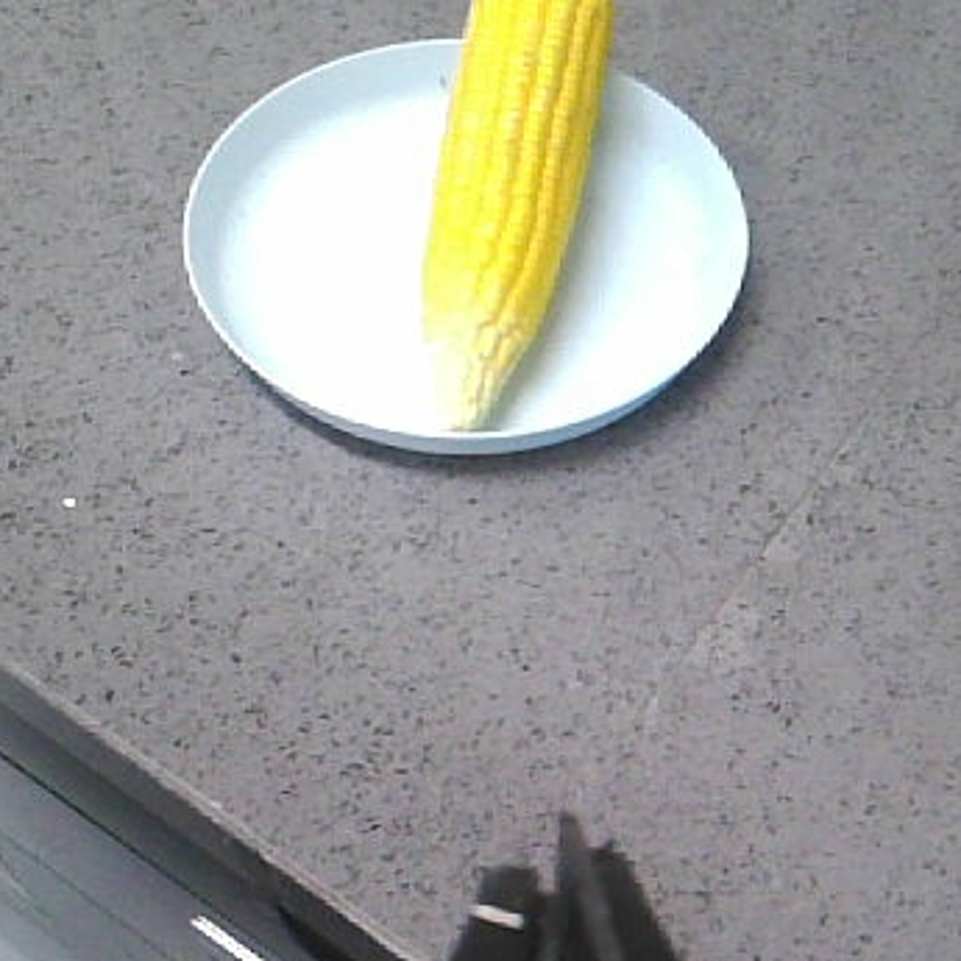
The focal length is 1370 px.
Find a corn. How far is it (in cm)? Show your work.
Position in the image: (525, 107)
Edges: (438, 175), (577, 203)
Apparent size = sqrt((577 - 438)^2 + (203 - 175)^2) = 142 px
True size: about 4.5 cm
Distance from the camera = focal length * true size / apparent size = 1370 * 4.5 / 142 = 43.4 cm
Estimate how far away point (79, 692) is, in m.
0.378
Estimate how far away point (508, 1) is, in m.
0.446
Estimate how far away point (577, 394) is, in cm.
43.1
